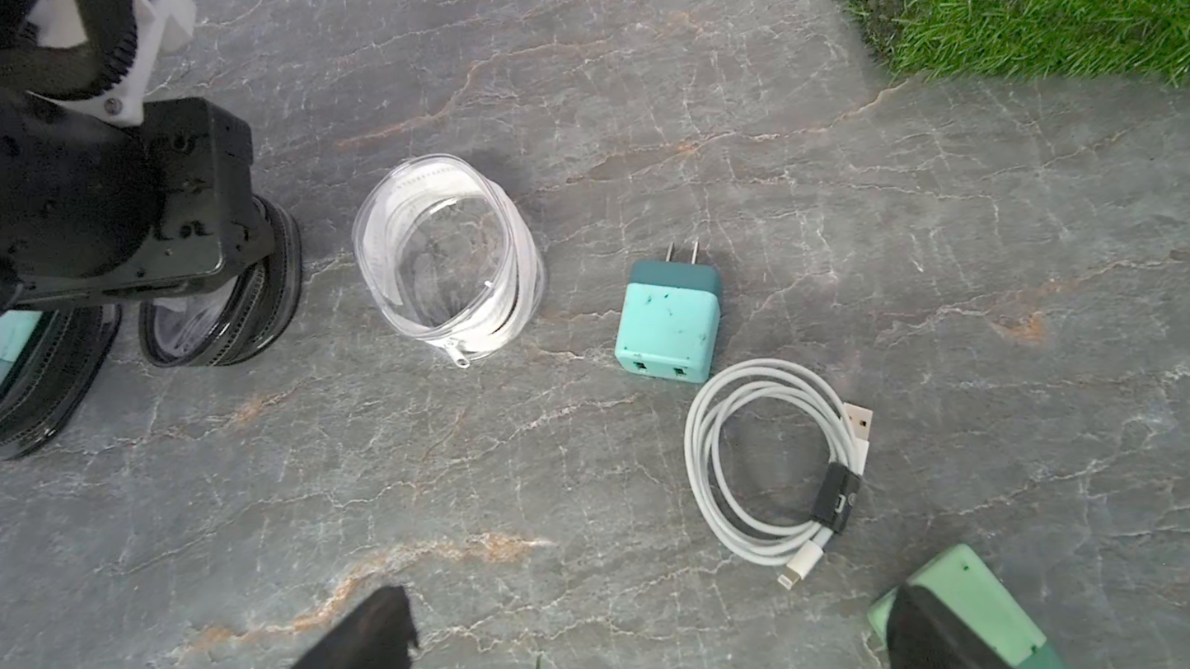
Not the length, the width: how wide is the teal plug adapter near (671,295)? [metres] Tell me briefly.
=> Probably around 0.042 m.
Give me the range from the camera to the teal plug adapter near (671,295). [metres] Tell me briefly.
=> 0.246 m.
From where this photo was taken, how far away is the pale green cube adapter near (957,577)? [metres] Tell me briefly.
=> I'd say 0.184 m.
